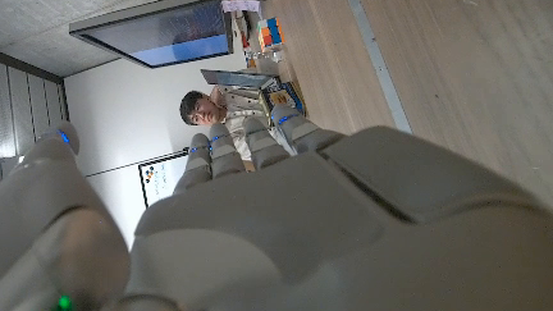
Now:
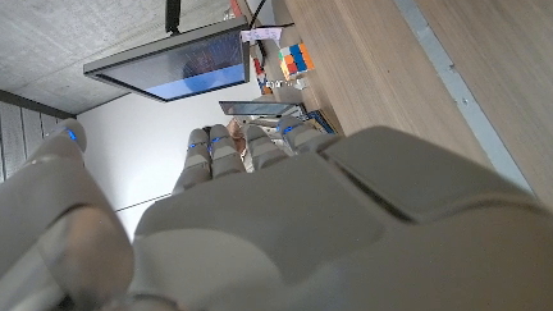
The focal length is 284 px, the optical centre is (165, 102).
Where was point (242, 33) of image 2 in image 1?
[223, 3]
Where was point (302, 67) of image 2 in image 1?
[277, 40]
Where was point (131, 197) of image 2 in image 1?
[115, 160]
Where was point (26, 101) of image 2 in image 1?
[12, 60]
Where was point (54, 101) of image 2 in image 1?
[41, 62]
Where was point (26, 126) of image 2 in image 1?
[12, 86]
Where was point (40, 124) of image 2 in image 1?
[26, 86]
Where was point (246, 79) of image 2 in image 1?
[229, 51]
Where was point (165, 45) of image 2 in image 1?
[150, 9]
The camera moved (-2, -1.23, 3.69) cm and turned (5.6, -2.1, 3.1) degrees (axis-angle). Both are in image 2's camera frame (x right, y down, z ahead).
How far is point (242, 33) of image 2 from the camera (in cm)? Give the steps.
In image 1: (223, 3)
Lens distortion: small, but non-square pixels can throw off triangulation
Estimated depth ≈ 58.1 cm
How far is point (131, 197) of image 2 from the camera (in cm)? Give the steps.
In image 1: (115, 160)
Lens distortion: small, but non-square pixels can throw off triangulation
Estimated depth ≈ 239.9 cm
